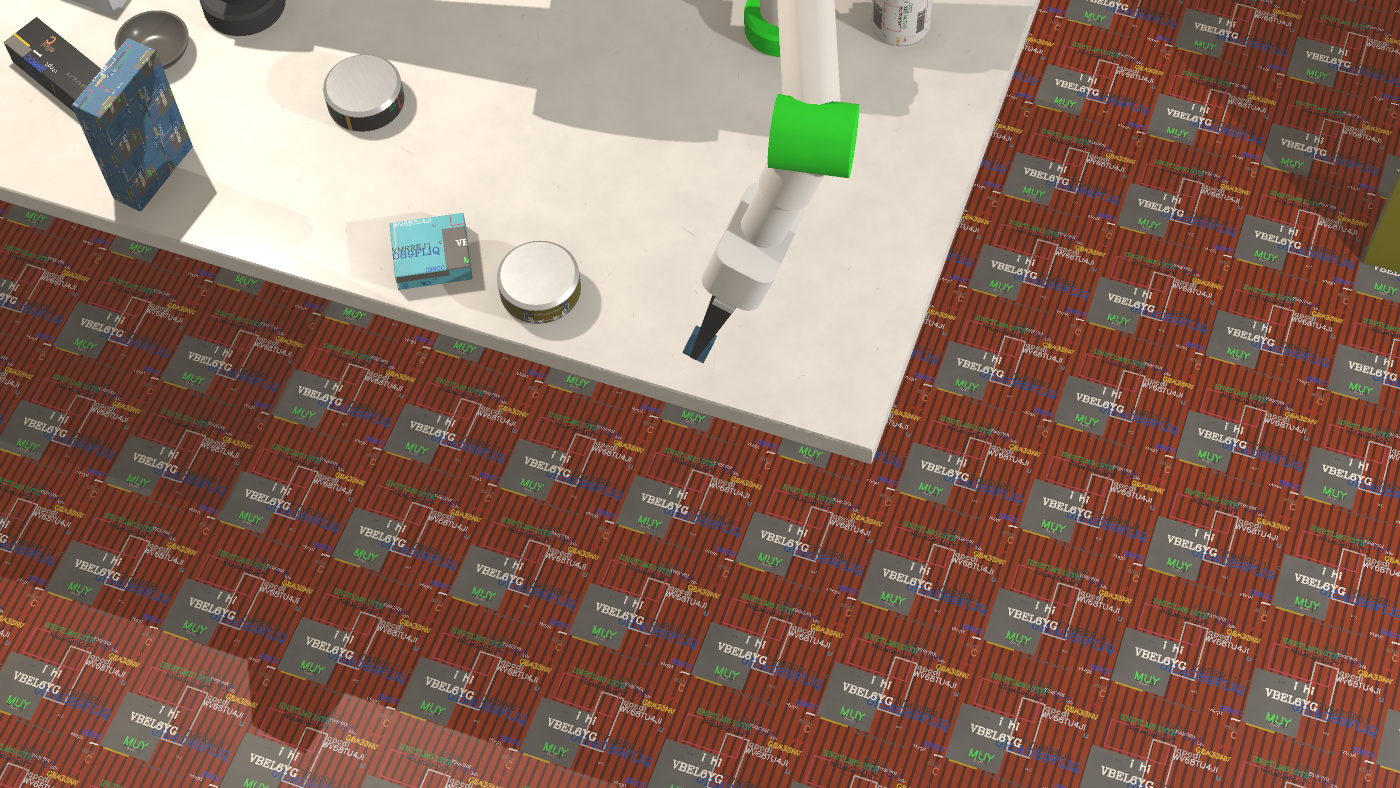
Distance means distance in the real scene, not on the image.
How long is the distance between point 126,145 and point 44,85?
0.222 m

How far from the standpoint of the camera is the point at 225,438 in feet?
9.661

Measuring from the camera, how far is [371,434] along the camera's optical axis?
9.651 ft

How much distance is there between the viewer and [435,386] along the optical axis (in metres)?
2.975

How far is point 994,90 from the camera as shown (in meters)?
2.435

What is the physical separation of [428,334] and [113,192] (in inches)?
27.59

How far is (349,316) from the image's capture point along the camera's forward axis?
303.3 centimetres

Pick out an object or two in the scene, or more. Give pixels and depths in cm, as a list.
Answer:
- can (363, 93): 241.2 cm

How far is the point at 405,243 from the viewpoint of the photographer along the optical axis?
232.5 cm

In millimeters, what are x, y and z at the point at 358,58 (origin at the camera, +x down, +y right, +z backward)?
(-367, -374, -2436)

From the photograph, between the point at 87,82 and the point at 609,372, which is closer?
the point at 609,372

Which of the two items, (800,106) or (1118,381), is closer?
(800,106)

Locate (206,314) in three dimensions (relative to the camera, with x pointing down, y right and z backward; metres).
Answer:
(-0.109, -0.674, -3.041)

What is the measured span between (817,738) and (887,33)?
33.94 inches

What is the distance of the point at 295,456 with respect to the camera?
2.929 meters

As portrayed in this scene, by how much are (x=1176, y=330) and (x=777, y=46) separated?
83.1cm

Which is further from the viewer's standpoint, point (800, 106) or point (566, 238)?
point (566, 238)

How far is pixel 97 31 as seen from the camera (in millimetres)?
2509
